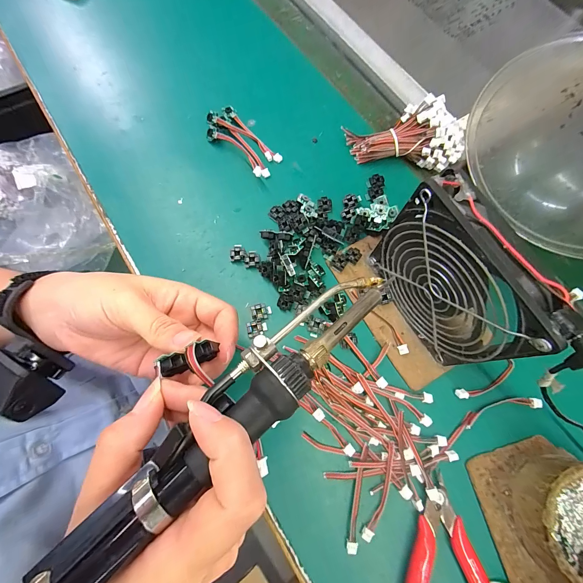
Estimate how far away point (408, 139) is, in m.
0.290
